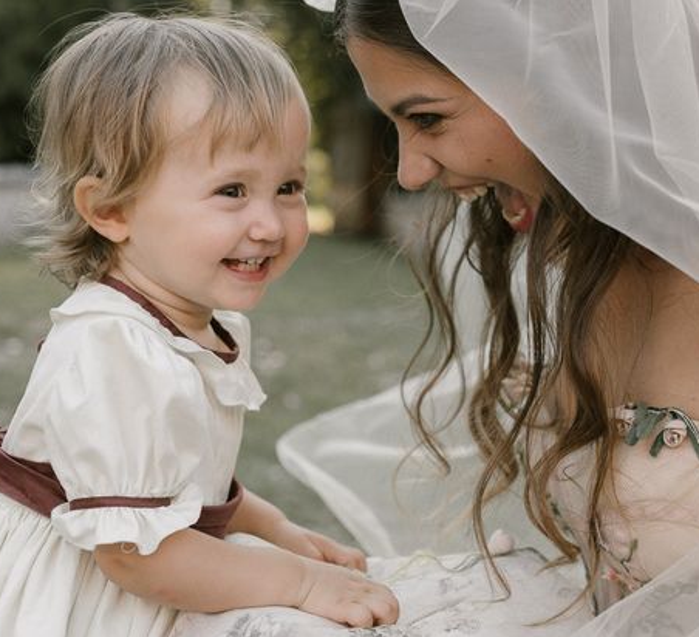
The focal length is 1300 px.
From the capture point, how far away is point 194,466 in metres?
1.91

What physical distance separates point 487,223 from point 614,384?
526 millimetres

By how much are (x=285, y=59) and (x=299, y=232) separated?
0.94ft

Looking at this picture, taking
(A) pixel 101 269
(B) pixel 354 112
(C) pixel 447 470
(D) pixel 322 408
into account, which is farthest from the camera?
(B) pixel 354 112

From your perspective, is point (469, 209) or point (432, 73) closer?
point (432, 73)

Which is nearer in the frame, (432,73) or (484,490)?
(432,73)

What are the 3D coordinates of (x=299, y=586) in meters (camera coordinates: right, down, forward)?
(-0.08, 0.40, 1.94)

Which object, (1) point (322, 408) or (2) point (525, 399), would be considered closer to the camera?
(2) point (525, 399)

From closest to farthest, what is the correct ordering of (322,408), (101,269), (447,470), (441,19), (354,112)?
(441,19) → (101,269) → (447,470) → (322,408) → (354,112)

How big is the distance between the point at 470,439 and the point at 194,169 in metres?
0.98

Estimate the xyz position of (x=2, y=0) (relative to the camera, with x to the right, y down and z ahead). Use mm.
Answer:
(-5281, -4827, 19906)

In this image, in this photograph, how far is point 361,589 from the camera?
6.44ft

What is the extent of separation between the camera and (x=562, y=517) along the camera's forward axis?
213cm

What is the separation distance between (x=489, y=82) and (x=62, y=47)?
97 centimetres

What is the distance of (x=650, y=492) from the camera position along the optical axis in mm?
1914

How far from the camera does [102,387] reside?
1826mm

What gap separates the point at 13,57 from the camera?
764 inches

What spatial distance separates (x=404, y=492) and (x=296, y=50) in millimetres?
17914

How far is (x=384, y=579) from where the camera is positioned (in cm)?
227

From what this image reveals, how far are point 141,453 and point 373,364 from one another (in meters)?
5.71

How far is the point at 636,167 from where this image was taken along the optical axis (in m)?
1.67

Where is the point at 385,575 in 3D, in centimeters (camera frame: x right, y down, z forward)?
(6, 46, 230)

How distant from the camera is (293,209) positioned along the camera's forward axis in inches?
84.3
